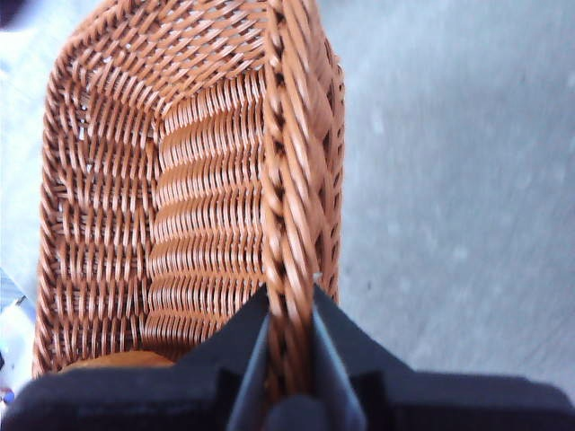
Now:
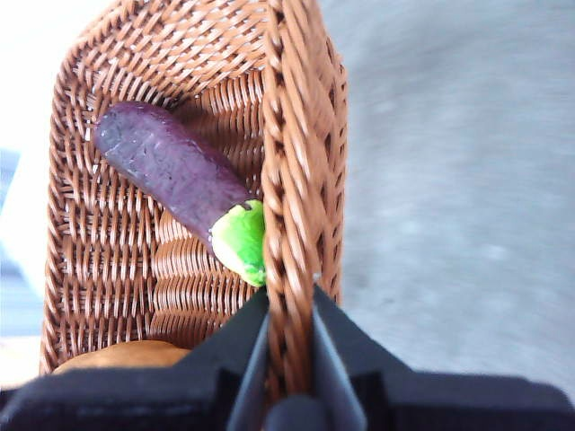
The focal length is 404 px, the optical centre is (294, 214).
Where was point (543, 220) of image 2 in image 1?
[499, 231]
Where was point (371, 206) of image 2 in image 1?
[360, 208]
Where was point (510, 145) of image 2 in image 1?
[479, 170]
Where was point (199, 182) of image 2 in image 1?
moved
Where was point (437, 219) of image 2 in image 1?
[415, 223]
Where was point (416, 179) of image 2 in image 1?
[401, 189]
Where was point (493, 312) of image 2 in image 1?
[455, 300]
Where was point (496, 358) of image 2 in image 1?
[454, 337]
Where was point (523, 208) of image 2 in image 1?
[484, 221]
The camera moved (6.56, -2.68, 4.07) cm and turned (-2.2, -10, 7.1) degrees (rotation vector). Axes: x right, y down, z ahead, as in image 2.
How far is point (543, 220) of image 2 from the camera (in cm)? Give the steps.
Same point in image 1: (499, 231)
Lens distortion: small
Corrected for the turn = (499, 231) rotated by (2.2, 10, -7.1) degrees = (597, 183)
Disparity in x = 597 - 543 = 54 px
Pixels from centre = 597 - 294 = 303 px
Depth = (focal length * move right - pixels from centre * move ahead) / disparity = (404 * 6.56 - 303 * 4.07) / 54 = (2650.24 - 1233.21) / 54 = 1417.03 / 54 = 26.2 cm
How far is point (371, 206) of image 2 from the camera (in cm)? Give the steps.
Same point in image 1: (360, 208)
Lens distortion: small
Corrected for the turn = (360, 208) rotated by (2.2, 10, -7.1) degrees = (433, 179)
Disparity in x = 433 - 371 = 62 px
Pixels from centre = 433 - 294 = 139 px
Depth = (focal length * move right - pixels from centre * move ahead) / disparity = (404 * 6.56 - 139 * 4.07) / 62 = (2650.24 - 565.73) / 62 = 2084.51 / 62 = 33.6 cm
